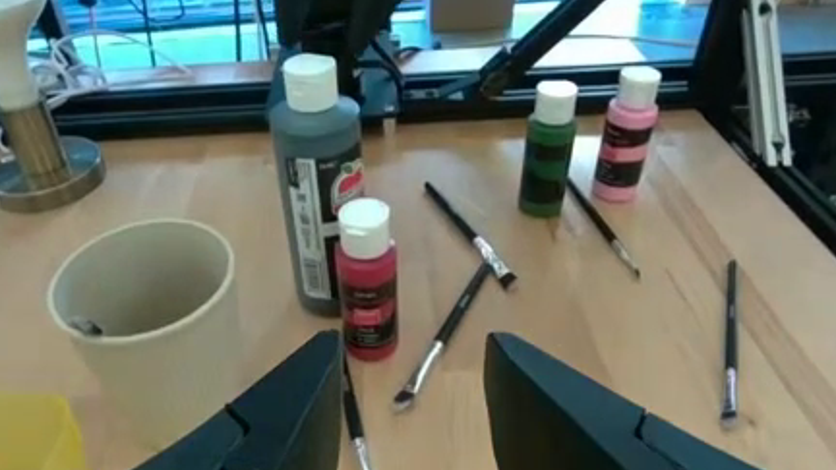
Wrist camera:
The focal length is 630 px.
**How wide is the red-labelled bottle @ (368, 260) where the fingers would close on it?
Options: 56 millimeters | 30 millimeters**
30 millimeters

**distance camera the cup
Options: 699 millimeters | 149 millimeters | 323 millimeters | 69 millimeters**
323 millimeters

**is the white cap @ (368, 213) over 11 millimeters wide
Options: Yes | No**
Yes

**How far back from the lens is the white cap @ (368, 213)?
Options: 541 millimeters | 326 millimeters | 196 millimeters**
326 millimeters

